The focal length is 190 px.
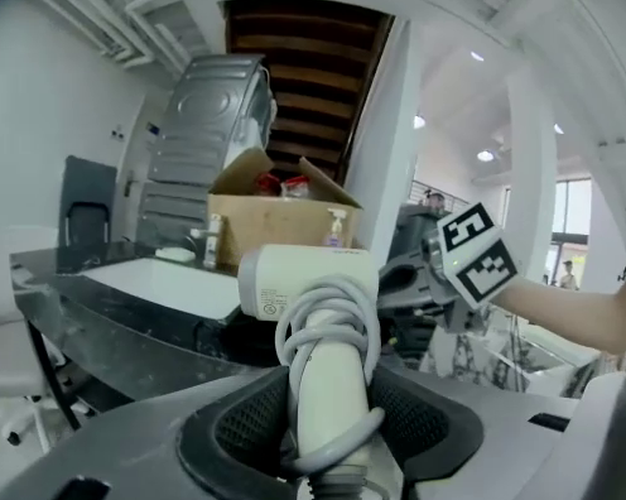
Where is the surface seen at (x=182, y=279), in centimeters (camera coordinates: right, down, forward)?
(-36.3, 7.4, 47.3)

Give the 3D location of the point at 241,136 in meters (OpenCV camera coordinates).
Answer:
(-0.397, -0.632, 0.975)

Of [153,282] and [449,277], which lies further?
[153,282]

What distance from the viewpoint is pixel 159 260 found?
0.562 m

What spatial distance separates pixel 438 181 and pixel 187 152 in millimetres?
4756

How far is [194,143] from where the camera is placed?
87.2 centimetres

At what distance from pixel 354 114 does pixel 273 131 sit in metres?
0.862

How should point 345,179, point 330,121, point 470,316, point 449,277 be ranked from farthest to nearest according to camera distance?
point 345,179
point 330,121
point 470,316
point 449,277

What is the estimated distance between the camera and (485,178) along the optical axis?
3606 millimetres

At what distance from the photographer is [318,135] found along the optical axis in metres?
1.872

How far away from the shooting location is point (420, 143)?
148.77 inches

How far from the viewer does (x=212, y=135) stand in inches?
34.38

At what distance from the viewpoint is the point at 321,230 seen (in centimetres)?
62.0

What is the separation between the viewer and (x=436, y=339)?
2.043ft

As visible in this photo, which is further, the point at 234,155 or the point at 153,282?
the point at 234,155

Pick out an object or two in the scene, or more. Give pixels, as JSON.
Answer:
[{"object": "hair dryer", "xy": [297, 287]}]

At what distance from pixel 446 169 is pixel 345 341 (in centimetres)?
519.2

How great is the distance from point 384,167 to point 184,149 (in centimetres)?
104.0
